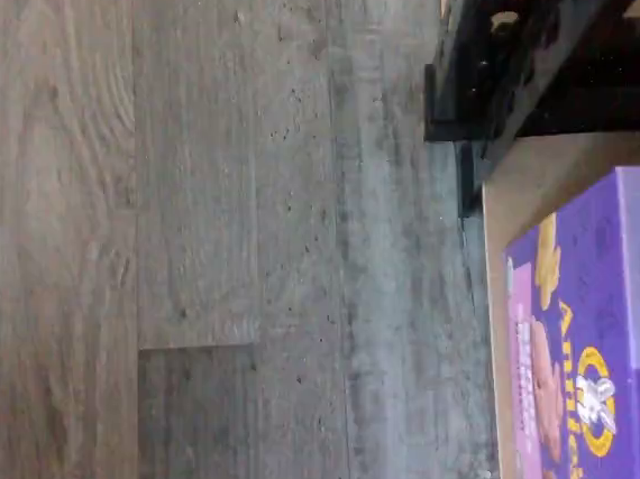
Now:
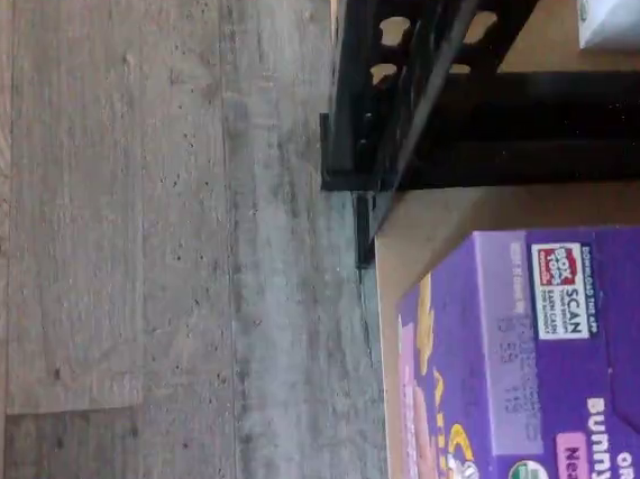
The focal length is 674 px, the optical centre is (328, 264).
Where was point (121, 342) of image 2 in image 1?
[239, 286]
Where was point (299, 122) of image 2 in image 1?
[402, 75]
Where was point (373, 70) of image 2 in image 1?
[494, 18]
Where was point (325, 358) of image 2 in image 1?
[428, 303]
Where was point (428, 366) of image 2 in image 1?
[552, 300]
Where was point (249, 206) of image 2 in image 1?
[355, 158]
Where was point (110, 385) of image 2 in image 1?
[230, 324]
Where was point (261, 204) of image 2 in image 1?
[366, 156]
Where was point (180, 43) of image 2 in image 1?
[287, 0]
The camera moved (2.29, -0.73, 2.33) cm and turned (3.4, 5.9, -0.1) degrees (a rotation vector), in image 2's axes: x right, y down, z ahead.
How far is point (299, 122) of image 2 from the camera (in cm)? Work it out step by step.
Same point in image 1: (402, 75)
Lens distortion: small
With the camera's turn undone = (402, 75) rotated by (-3.4, -5.9, 0.1) degrees = (332, 119)
Parallax in x = 332 - 299 = 33 px
Pixels from centre = 332 - 328 = 4 px
Depth = (focal length * move right - pixels from centre * move ahead) / parallax = (674 * 2.29 - 4 * 2.33) / 33 = (1543.46 - 9.32) / 33 = 1534.14 / 33 = 46.5 cm
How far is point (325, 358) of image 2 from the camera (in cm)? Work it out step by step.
Same point in image 1: (428, 303)
Lens distortion: small
With the camera's turn undone = (428, 303) rotated by (-3.4, -5.9, 0.1) degrees = (358, 343)
Parallax in x = 358 - 325 = 33 px
Pixels from centre = 358 - 328 = 30 px
Depth = (focal length * move right - pixels from centre * move ahead) / parallax = (674 * 2.29 - 30 * 2.33) / 33 = (1543.46 - 69.9) / 33 = 1473.56 / 33 = 44.7 cm
